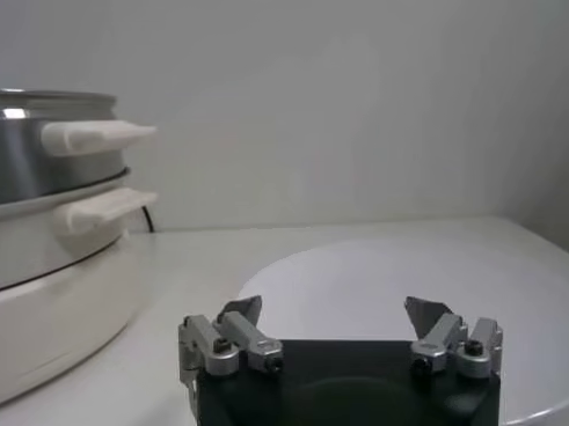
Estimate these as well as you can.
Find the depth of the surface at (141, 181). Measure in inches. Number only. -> 27.1
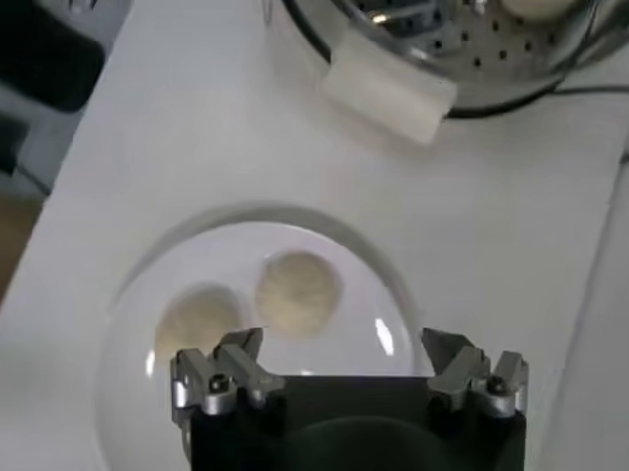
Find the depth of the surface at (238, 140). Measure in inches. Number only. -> 16.9
